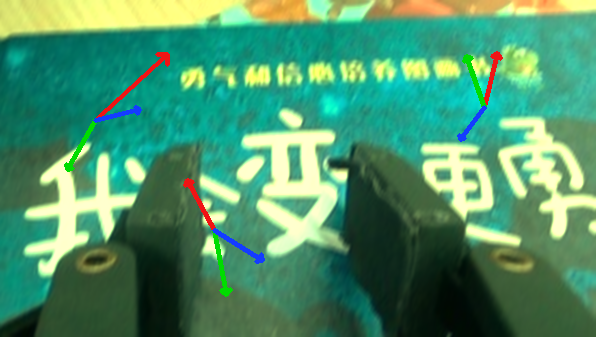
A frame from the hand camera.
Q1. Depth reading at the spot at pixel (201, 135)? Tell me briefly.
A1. Estimated at 12.3 centimetres.

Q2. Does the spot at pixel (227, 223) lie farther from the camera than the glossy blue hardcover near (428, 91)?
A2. no

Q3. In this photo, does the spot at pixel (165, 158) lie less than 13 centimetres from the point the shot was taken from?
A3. yes

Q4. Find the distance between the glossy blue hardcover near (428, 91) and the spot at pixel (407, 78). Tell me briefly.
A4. Best guess: 0.7 centimetres.

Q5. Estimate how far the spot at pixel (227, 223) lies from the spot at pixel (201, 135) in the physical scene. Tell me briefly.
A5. Estimated: 2.6 centimetres.

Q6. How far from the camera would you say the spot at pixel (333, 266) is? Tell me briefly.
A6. About 10.9 centimetres from the camera.

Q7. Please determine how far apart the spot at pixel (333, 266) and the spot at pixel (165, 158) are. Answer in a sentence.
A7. That's roughly 4.7 centimetres.

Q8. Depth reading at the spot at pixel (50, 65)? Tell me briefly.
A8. Somewhere near 12.9 centimetres.

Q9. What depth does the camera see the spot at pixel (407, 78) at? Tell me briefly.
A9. Somewhere near 14.0 centimetres.

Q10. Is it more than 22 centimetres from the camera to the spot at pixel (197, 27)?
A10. no

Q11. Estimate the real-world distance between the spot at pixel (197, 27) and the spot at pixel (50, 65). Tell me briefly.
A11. About 4.6 centimetres.

